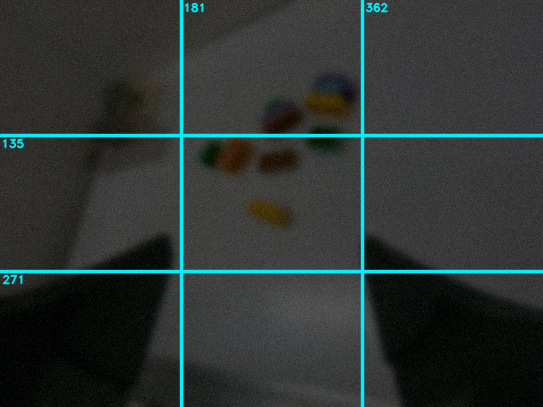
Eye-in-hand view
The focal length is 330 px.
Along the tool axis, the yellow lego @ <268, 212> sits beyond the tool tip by 218 millimetres.
